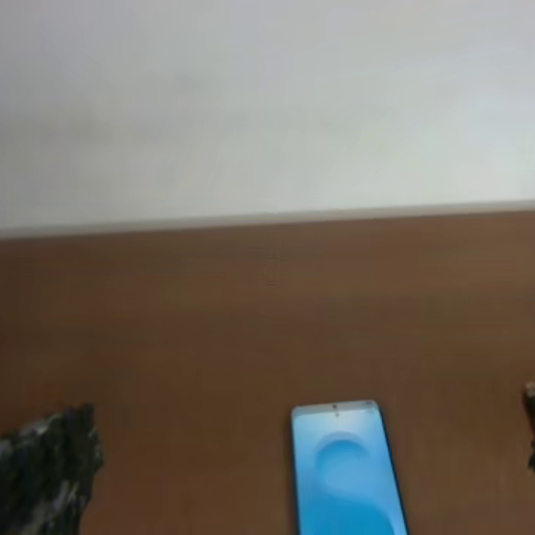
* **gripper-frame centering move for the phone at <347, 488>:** right by 1.5 cm, down by 22.7 cm
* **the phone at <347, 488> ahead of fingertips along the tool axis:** 17.5 cm
